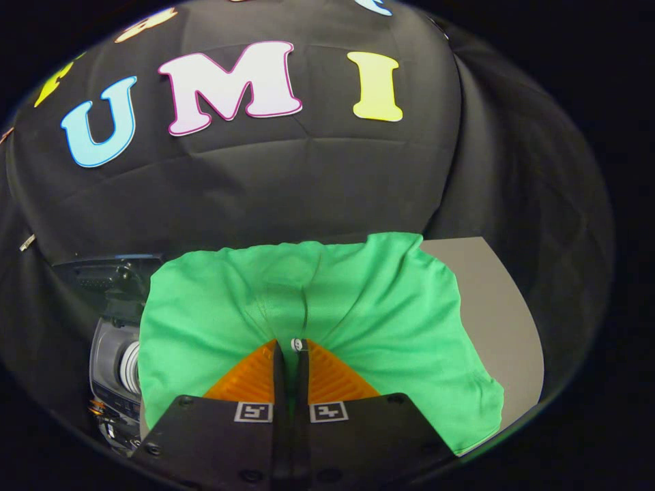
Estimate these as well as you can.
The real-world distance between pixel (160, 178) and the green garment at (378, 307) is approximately 0.661 m.
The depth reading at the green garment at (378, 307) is 0.163 m.
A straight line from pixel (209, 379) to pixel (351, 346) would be 0.099 m long.
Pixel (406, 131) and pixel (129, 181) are 0.847 m apart.
